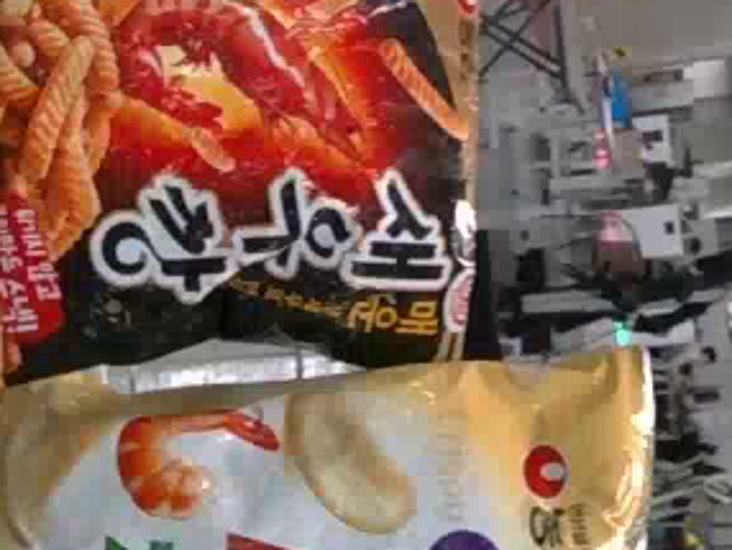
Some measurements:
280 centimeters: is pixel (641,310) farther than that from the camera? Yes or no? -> yes
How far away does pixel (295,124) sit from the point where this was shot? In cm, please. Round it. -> It's roughly 35 centimeters from the lens.
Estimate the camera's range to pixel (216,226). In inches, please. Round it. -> Depth: 14 inches.
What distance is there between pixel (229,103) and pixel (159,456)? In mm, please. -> Around 123 millimeters, point to point.
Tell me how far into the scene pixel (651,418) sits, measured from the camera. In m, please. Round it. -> Looks like 0.36 meters.
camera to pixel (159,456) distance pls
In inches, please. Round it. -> Somewhere near 14 inches.
